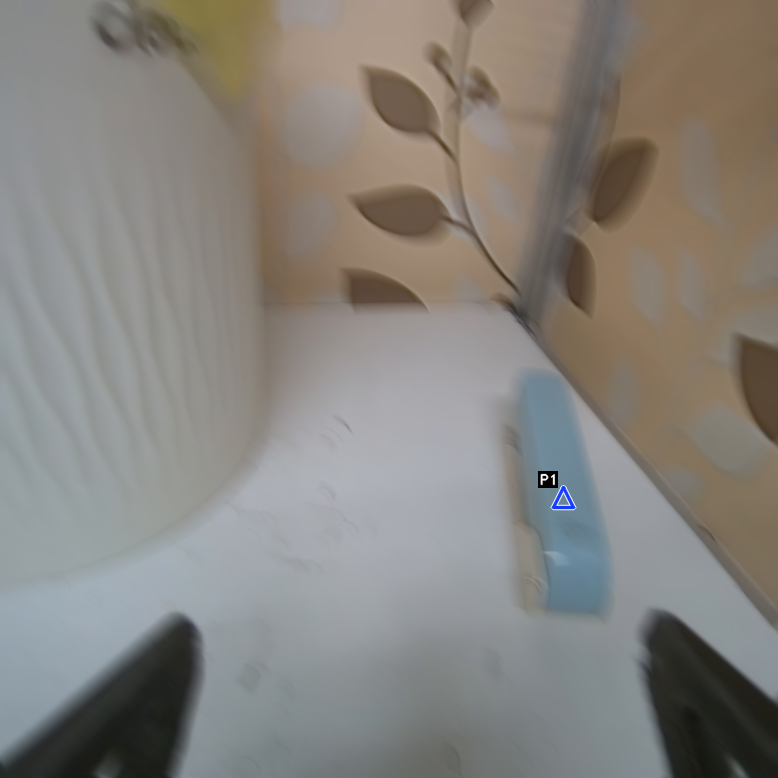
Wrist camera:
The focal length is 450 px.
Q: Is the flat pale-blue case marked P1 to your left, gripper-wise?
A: no
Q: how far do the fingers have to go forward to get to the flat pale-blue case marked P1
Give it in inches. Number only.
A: 5.3
